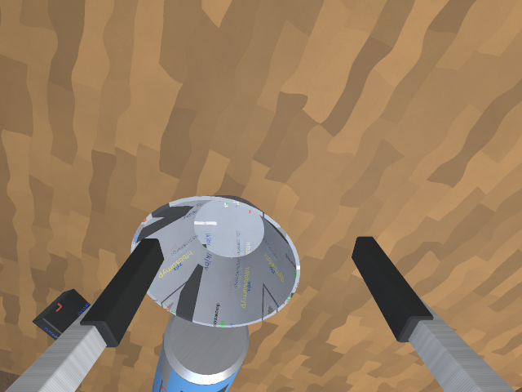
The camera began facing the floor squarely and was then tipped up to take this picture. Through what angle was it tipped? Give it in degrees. 25
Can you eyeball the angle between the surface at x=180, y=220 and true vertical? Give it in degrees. 24
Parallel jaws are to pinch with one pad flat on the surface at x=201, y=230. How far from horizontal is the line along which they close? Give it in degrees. 90
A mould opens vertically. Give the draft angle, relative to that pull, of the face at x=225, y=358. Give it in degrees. 0
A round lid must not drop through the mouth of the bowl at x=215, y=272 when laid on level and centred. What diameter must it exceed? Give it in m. 0.105
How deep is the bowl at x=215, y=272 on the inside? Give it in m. 0.050
